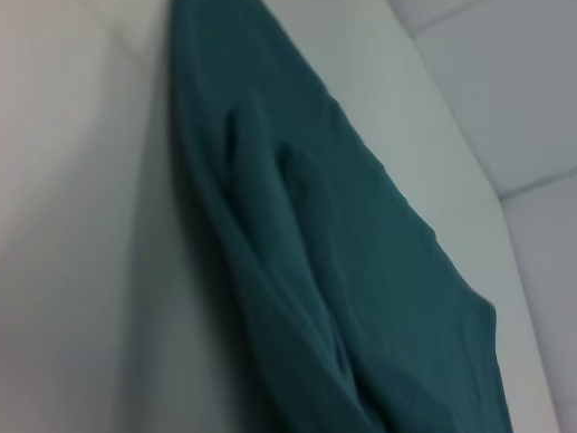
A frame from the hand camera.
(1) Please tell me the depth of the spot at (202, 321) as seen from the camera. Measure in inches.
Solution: 10.9 inches
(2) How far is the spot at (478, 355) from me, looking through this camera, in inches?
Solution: 25.7 inches
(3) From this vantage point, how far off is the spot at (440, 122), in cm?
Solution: 93.4 centimeters
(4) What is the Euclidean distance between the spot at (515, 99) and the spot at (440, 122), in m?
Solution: 0.159 meters
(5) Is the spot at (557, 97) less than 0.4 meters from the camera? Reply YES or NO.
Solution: NO
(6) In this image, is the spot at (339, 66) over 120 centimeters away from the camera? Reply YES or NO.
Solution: NO
